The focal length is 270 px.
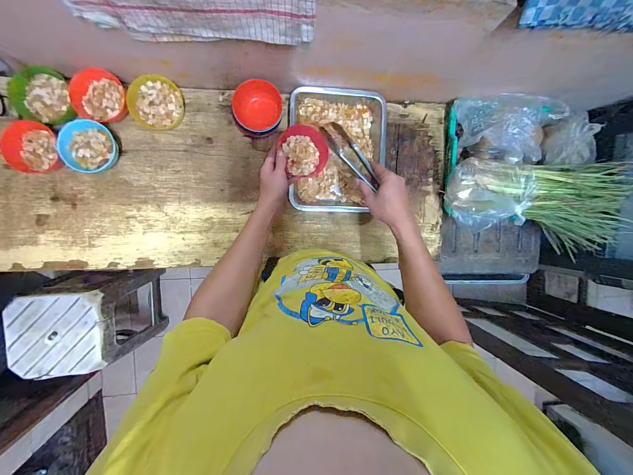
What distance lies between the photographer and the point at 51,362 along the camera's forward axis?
92.2cm

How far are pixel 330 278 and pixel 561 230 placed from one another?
789 millimetres

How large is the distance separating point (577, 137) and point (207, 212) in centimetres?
96.3

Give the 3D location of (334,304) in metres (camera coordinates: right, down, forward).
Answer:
(0.023, 0.087, 0.348)

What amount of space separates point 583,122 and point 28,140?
4.311ft

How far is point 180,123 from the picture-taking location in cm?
65.3

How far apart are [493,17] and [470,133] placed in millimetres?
307

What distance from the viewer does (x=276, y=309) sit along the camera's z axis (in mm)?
355

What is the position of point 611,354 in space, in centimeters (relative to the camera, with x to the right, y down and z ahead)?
(113.5, 45.1, 102.8)

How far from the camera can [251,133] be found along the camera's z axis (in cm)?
66.1

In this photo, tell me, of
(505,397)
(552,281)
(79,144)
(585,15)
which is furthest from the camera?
(552,281)

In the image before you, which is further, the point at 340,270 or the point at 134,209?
the point at 134,209

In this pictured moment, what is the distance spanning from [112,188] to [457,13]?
79.1 centimetres

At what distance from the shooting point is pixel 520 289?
5.280 ft

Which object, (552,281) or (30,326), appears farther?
(552,281)

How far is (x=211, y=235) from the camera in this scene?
67.9 centimetres

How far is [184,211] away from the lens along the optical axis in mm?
673

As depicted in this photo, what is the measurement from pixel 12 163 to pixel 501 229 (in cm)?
130.7

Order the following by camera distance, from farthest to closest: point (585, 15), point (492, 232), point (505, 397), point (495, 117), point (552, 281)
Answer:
point (552, 281)
point (492, 232)
point (495, 117)
point (585, 15)
point (505, 397)

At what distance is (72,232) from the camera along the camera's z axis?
0.641 m

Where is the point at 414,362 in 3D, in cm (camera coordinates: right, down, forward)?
(9.4, 12.0, 25.6)

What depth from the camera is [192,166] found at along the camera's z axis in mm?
673

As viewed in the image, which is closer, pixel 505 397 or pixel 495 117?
pixel 505 397
